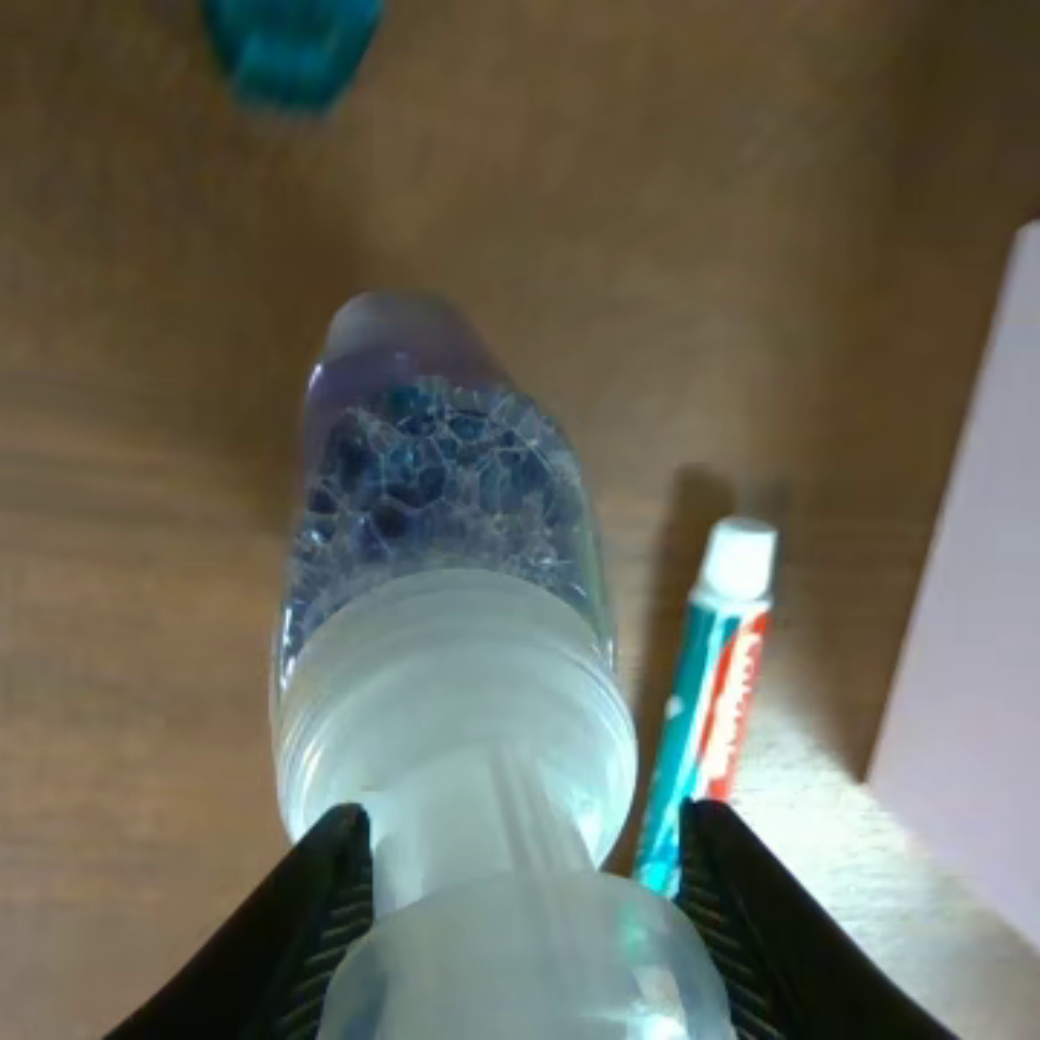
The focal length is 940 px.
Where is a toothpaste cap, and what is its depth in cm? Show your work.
Position in the image: (743, 538)
Endpoints: (732, 599), (743, 519)
Span in the image = √((743 − 732)² + (599 − 519)²) = 81 px
Actual span ≈ 2.3 cm
Distance from the camera = focal length × actual span ÷ span in the image = 940 × 2.3 ÷ 81 = 26.7 cm
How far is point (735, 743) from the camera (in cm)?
28.0
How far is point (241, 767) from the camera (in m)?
0.254
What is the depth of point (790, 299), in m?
0.261
